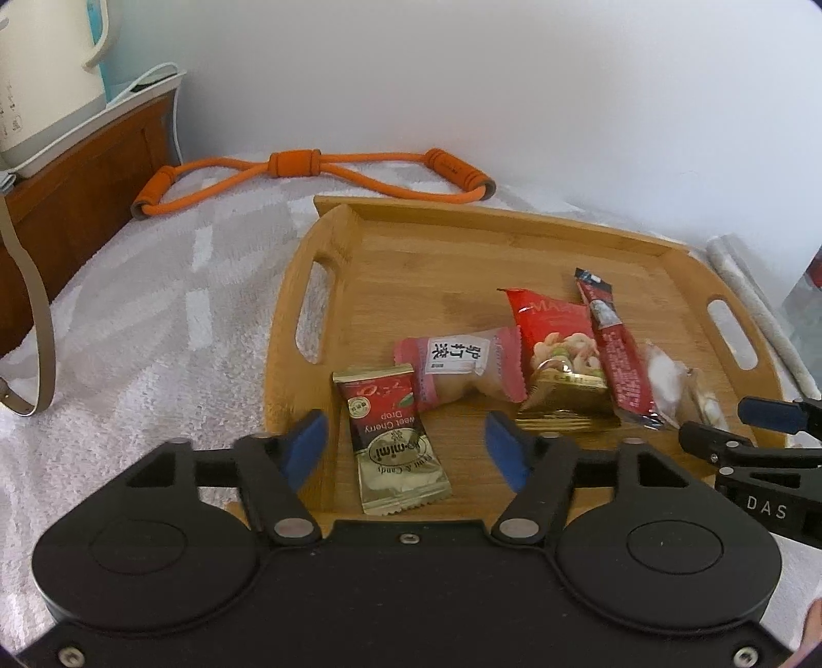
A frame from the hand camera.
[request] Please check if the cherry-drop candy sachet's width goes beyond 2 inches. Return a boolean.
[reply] False
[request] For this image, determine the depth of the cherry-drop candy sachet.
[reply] Approx. 6.7 inches
